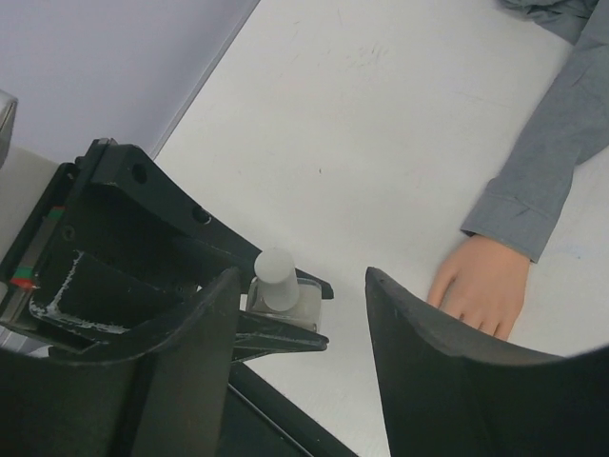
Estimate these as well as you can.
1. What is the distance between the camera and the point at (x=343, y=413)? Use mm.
418 millimetres
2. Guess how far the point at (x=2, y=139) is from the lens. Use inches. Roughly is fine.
4 inches
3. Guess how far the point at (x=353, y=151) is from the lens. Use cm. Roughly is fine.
51 centimetres
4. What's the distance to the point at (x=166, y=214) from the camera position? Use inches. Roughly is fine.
6 inches
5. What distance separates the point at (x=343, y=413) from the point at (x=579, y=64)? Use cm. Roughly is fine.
46 centimetres
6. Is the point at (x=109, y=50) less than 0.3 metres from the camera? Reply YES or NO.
NO
